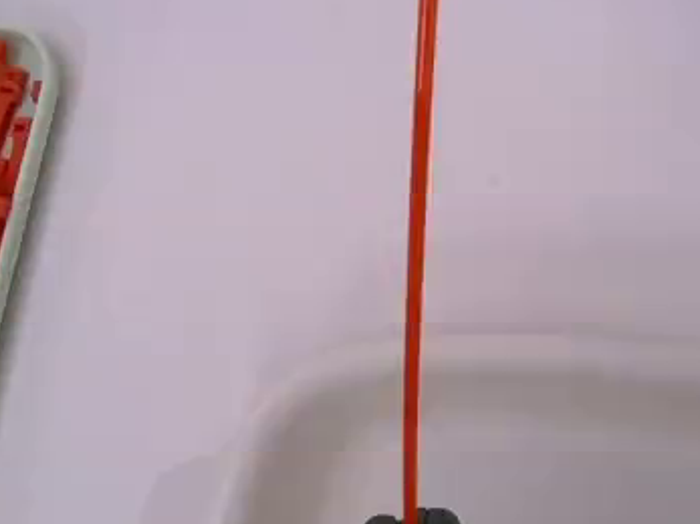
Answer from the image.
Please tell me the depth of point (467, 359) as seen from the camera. 0.226 m
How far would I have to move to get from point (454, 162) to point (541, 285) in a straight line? 0.056 m
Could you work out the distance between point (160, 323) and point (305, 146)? 0.086 m
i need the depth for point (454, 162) 0.285 m
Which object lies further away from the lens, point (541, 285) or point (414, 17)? Point (414, 17)
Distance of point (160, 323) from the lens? 0.300 m
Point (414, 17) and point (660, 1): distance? 0.093 m
